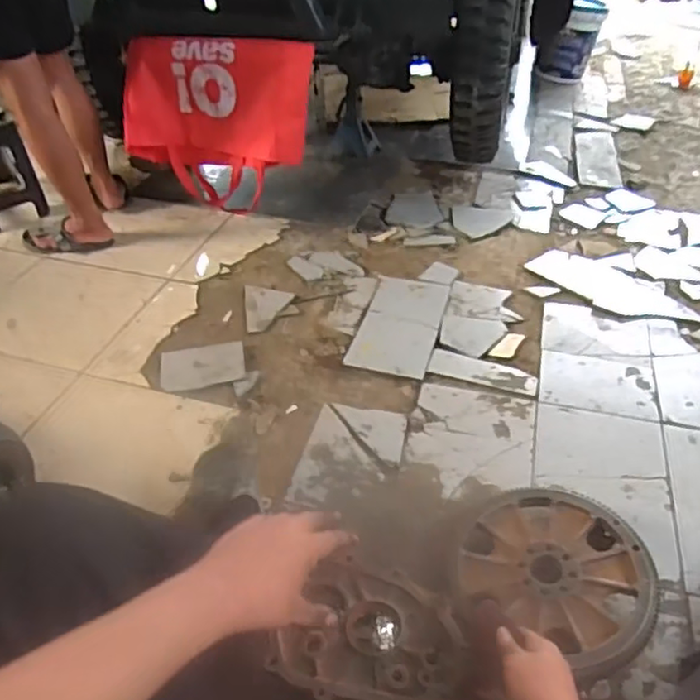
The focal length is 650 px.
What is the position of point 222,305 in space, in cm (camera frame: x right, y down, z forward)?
(-30.6, -10.7, 156.8)

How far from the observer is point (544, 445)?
126.1 cm

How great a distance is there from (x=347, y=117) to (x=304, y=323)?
0.849m

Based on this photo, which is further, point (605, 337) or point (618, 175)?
point (618, 175)

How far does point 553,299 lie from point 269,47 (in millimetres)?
905

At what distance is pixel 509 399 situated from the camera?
1.363 m

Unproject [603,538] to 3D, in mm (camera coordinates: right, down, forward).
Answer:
(394, 292, 1009)

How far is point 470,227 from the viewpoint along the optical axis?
1873 mm

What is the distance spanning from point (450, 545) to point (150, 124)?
4.000 ft

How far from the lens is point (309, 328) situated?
1518 millimetres

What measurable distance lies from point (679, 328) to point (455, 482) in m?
0.737

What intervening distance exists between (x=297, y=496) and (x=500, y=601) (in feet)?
1.272

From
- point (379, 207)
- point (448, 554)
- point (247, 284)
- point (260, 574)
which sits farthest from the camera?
point (379, 207)

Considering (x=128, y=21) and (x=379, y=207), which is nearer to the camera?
(x=128, y=21)

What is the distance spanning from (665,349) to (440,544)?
765 millimetres

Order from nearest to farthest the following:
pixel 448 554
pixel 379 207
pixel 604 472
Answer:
pixel 448 554, pixel 604 472, pixel 379 207

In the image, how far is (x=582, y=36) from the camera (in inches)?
99.63

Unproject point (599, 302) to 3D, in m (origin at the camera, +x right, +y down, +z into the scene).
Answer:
(0.614, -0.117, 1.600)

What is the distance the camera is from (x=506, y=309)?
1.592 meters

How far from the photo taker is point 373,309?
5.224 ft

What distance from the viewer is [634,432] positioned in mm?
1296

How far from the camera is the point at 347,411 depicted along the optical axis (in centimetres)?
130.5

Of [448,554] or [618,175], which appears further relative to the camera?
[618,175]
